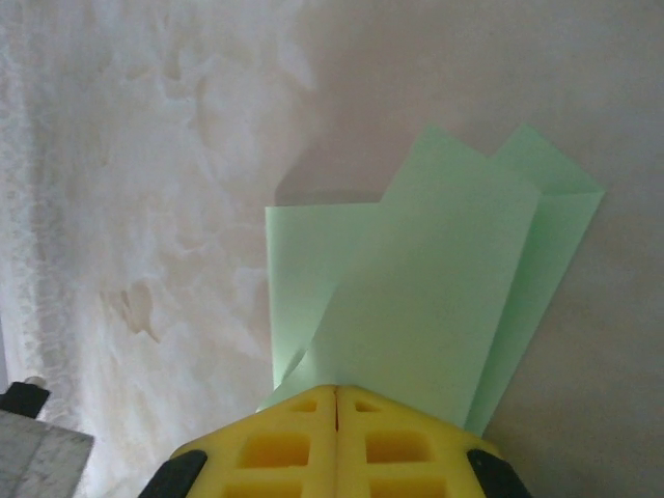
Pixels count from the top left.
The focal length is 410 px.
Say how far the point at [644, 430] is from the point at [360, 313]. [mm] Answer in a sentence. distance from the point at [644, 430] to the point at [360, 313] is roughly 52mm
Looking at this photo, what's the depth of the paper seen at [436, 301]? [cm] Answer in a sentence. The paper seen at [436, 301] sits 8cm from the camera.
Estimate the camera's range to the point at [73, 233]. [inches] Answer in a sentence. The distance between the lens and the point at [73, 233] is 10in.
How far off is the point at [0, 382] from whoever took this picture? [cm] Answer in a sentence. Looking through the camera, the point at [0, 382] is about 58cm away.
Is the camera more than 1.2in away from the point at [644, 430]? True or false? true
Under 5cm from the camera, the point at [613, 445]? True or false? false
